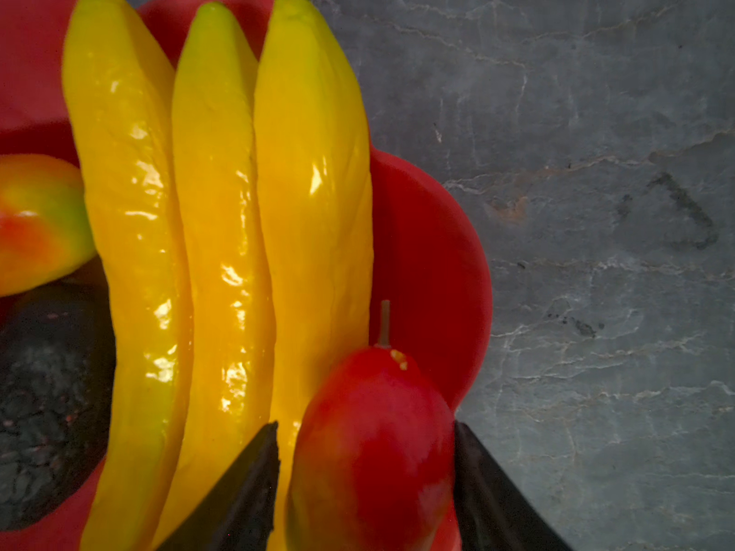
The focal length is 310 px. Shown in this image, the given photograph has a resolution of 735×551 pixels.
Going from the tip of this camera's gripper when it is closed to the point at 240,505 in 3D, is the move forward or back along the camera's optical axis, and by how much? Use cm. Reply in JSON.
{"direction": "back", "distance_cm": 2.8}

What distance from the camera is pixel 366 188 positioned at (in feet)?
0.318

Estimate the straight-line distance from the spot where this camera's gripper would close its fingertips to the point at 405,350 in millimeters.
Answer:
39

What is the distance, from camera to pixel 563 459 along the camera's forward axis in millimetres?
162

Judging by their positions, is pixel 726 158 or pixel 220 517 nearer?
pixel 220 517

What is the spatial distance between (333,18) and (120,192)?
0.386ft

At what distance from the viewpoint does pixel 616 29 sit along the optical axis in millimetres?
141

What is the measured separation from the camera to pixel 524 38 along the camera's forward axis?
0.141m

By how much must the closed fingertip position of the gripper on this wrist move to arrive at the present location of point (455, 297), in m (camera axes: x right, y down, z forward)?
(0.033, -0.040, 0.011)

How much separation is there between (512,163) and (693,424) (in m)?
0.153

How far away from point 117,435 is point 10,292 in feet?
0.213

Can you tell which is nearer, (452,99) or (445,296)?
(445,296)

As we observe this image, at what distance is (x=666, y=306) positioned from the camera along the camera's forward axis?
15.3 cm

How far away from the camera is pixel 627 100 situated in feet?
0.471

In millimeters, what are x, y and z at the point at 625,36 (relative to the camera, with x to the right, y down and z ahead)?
(119, -104, 141)

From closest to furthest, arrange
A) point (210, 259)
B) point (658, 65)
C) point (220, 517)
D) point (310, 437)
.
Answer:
point (220, 517)
point (310, 437)
point (210, 259)
point (658, 65)

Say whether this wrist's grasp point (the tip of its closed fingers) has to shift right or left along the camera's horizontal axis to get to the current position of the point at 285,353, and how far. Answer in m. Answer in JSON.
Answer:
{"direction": "left", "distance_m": 0.027}

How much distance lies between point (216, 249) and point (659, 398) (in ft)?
0.704

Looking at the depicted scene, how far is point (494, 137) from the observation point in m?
0.146

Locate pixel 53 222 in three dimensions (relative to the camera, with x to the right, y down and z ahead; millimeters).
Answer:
(-106, -17, 102)

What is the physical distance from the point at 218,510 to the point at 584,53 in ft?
0.681

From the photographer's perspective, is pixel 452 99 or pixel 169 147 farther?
pixel 452 99

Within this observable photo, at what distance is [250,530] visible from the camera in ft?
0.252

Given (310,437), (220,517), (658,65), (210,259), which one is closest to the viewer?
(220,517)

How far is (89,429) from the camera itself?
0.124 m

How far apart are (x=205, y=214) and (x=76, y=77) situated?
0.049 metres

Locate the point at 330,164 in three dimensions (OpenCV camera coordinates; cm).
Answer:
(-1.0, -2.9, 8.4)
